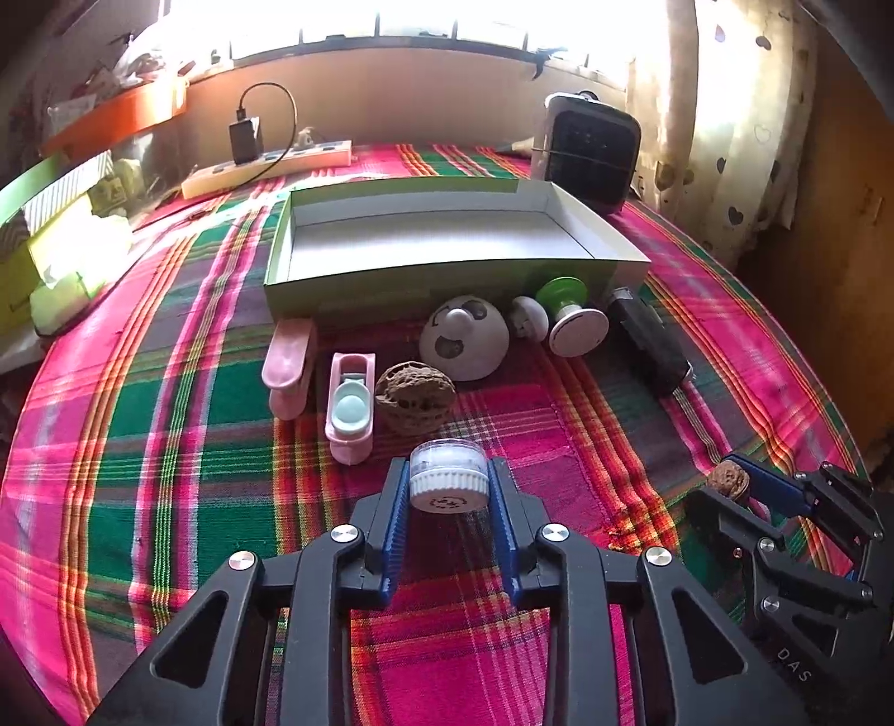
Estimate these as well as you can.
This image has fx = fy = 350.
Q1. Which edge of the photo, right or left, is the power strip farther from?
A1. right

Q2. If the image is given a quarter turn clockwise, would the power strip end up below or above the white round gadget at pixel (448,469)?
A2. above

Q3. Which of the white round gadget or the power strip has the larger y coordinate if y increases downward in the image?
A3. the white round gadget

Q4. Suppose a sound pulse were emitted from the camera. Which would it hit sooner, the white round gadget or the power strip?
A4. the white round gadget

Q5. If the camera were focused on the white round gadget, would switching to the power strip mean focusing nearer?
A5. no

